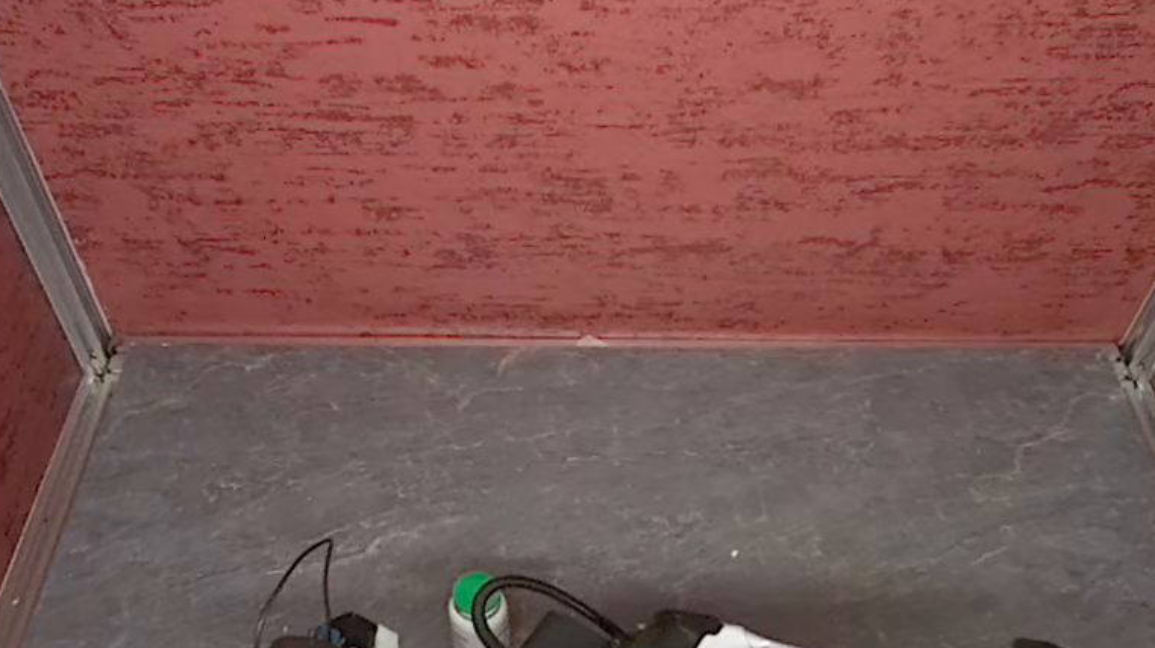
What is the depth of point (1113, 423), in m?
1.188
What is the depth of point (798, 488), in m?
1.121
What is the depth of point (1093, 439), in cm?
116.6
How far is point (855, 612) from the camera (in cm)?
103.1
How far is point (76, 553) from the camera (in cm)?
107.0
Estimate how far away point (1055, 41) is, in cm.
97.5
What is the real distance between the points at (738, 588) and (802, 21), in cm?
51.7
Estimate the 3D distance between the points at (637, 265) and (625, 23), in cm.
28.4
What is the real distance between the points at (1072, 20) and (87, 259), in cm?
100.7
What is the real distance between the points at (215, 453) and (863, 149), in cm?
72.2
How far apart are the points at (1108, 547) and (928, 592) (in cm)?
19.3
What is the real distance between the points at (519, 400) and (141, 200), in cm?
44.0
